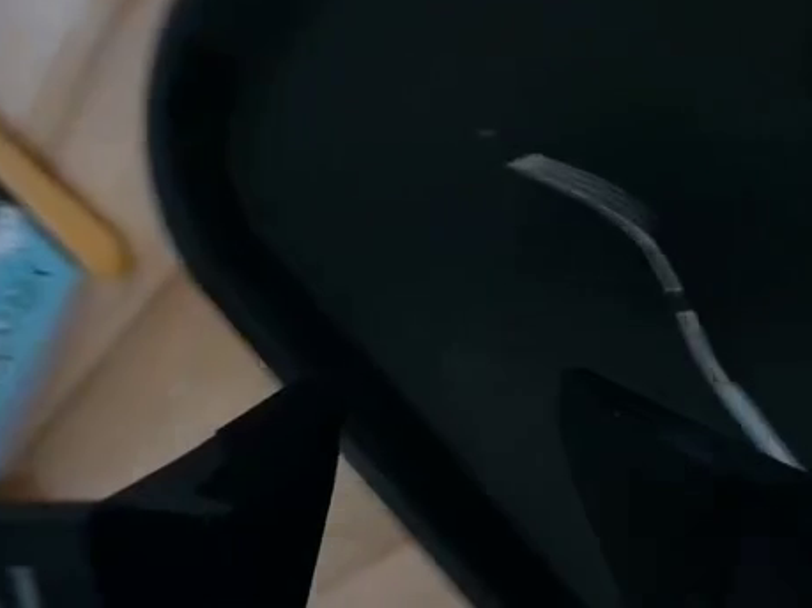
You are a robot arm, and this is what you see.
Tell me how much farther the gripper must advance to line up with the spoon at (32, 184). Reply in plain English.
Close to 130 mm.
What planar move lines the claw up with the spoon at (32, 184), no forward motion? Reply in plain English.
That's 159 mm left and 20 mm up.
